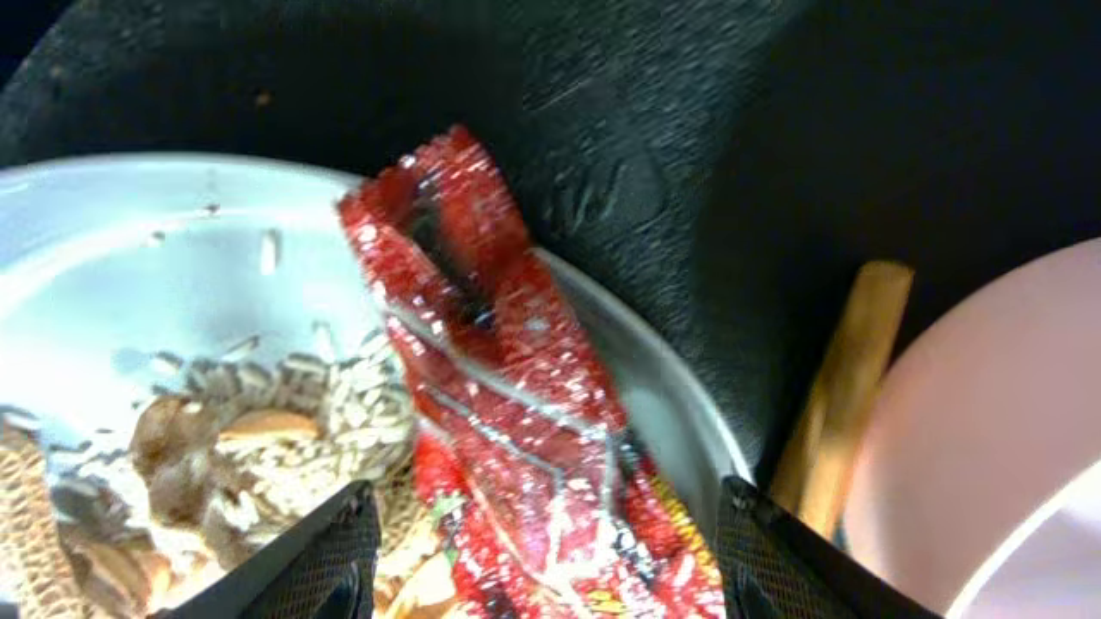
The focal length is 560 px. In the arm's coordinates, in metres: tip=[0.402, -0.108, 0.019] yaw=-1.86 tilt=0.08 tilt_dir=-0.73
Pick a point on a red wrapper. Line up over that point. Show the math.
Red wrapper: pixel (499, 413)
Spot straight below the gripper: (546, 508)
Error right in the image ≈ -0.008 m
Error up in the image ≈ 0.022 m
Image right, in the arm's axes = (cos(yaw), sin(yaw)) = (cos(-1.86), sin(-1.86)) = (-0.285, -0.958)
Image up, in the arm's axes = (-sin(yaw), cos(yaw)) = (0.958, -0.285)
Move = error right × image right + error up × image up = -0.008 × (-0.285, -0.958) + 0.022 × (0.958, -0.285) = (0.023, 0.001) m
Goal = tip + move = (0.402, -0.108) + (0.023, 0.001) = (0.425, -0.107) m
Distance to move = √(0.023² + 0.001²) = 0.023 m
Lined up to begin with (within 0.02 m)? 0.023 ≥ 0.02, so no
